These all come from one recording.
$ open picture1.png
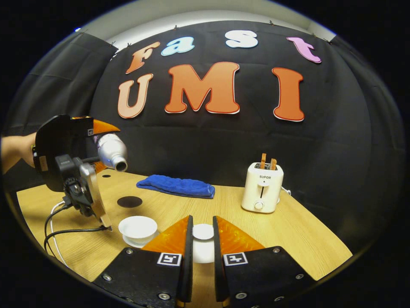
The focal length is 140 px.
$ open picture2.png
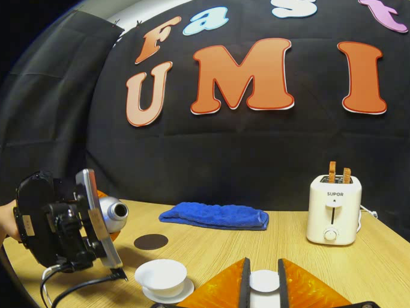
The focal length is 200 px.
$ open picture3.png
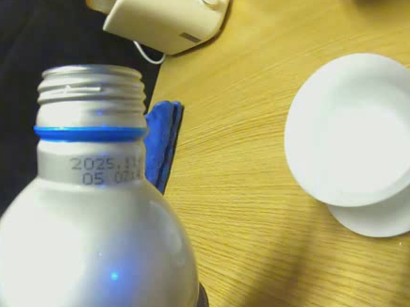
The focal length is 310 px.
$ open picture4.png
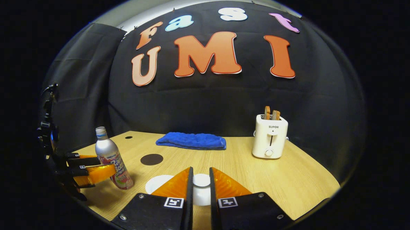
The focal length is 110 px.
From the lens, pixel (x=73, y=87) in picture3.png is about 2.9in away.
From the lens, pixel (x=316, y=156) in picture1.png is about 18.2in away.
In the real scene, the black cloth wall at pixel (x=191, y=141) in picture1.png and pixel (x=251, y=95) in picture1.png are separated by 14.9in, point to point.
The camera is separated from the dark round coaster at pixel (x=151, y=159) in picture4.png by 15.3in.
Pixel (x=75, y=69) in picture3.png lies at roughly 2.9in from the camera.
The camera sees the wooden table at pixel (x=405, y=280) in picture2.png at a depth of 4.2in.
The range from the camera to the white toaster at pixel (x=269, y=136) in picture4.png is 12.9in.
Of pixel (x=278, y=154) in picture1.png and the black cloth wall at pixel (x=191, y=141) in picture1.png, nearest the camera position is pixel (x=278, y=154) in picture1.png.
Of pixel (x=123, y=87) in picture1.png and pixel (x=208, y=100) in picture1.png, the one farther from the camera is pixel (x=123, y=87) in picture1.png.
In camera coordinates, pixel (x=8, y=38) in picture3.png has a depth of 18.1in.
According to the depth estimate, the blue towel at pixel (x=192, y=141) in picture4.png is 21.5in from the camera.
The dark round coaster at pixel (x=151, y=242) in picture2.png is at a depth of 18.6in.
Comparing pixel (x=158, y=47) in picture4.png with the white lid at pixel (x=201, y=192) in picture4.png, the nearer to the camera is the white lid at pixel (x=201, y=192) in picture4.png.
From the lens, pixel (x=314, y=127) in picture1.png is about 17.6in away.
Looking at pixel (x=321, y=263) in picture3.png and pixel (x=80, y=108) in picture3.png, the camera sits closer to pixel (x=80, y=108) in picture3.png.
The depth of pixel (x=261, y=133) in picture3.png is 11.4in.
